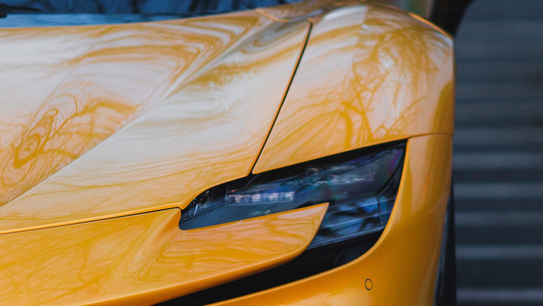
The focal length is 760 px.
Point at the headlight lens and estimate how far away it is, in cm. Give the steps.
Location: (311, 186)
Edge pixels: (182, 210), (397, 184)
Size in pixels = √((397 − 182)² + (210 − 184)²) = 217 px
True size ≈ 45.0 cm
Depth = focal length × true size ÷ size in pixels = 760 × 45.0 ÷ 217 = 157.6 cm
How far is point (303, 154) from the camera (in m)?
1.595
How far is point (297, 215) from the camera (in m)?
1.526
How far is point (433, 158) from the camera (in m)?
1.670
